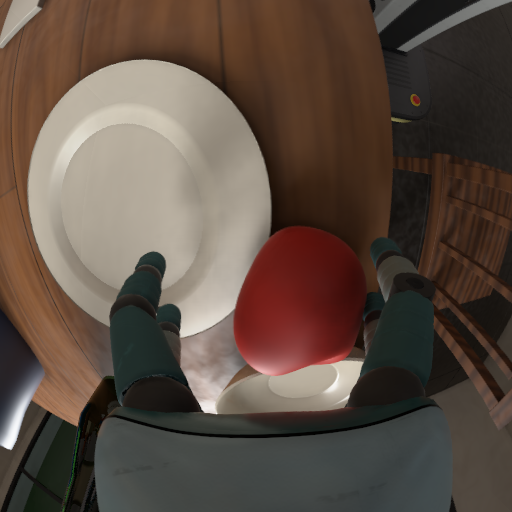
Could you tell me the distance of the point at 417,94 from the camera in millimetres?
507

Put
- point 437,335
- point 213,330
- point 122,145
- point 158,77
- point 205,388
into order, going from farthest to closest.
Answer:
point 437,335
point 205,388
point 213,330
point 122,145
point 158,77

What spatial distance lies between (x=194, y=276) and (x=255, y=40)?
0.183 meters

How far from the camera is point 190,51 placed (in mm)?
106

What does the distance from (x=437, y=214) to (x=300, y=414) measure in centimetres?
65.5

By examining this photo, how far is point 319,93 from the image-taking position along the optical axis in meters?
0.119

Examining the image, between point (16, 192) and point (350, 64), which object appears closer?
point (350, 64)

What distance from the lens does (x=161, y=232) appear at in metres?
0.158

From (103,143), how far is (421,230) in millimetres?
1320

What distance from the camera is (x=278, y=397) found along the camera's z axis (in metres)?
0.239

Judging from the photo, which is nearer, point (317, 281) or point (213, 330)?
point (317, 281)

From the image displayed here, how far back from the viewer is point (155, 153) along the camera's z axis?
13.4cm

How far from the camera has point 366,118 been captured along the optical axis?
0.406ft

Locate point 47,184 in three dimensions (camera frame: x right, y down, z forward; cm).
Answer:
(-18.8, -6.4, 13.1)

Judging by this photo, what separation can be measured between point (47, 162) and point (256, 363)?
232 millimetres

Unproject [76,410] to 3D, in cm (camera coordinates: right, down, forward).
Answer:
(-52.7, 45.4, 38.8)

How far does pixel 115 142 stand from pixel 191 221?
8.8cm

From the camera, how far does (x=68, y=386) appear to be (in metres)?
0.314

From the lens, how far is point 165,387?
0.040 m

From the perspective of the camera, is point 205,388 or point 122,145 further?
point 205,388

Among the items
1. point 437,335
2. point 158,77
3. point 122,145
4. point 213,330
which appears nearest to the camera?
point 158,77

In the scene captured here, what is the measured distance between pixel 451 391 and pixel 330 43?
11.605 ft

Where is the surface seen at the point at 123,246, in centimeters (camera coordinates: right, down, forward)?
(-11.1, -0.8, 16.4)
